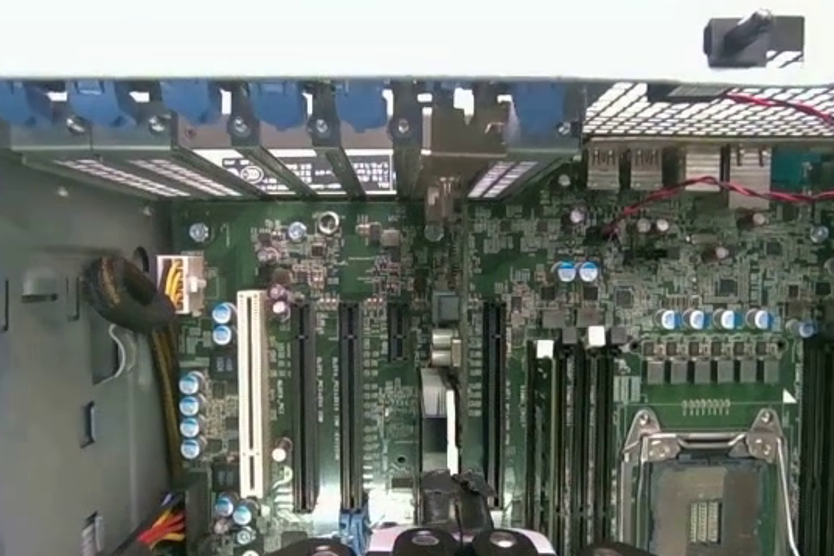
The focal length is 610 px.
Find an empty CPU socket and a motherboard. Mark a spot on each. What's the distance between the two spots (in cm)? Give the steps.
Empty CPU socket: at (705, 503), depth ≈ 27.0 cm
Motherboard: at (381, 253), depth ≈ 26.3 cm
Offset across the image ≈ 18.2 cm
Depth offset = 27.0 - 26.3 = 0.7 cm
Total distance = sqrt(offset across the image^2 + depth offset^2) = sqrt(18.2^2 + 0.7^2) = 18.2 cm
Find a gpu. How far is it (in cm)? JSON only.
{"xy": [440, 404], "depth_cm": 26.1}
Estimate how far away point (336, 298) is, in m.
0.263
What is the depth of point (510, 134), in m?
0.152
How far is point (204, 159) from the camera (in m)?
0.172
